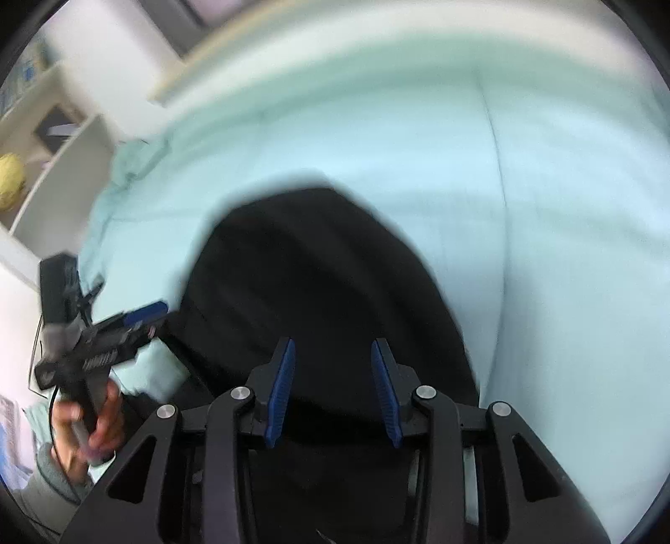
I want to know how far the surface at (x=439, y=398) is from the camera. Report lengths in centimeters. about 7.3 centimeters
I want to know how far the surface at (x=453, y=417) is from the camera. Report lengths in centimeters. about 6.4 centimeters
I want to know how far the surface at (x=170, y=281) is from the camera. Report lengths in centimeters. about 32.8 centimeters
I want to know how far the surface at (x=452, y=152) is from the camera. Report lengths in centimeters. about 21.6 centimeters
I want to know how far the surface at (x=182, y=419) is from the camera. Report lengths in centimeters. about 6.8 centimeters
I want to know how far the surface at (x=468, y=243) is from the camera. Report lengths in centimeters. about 18.1 centimeters
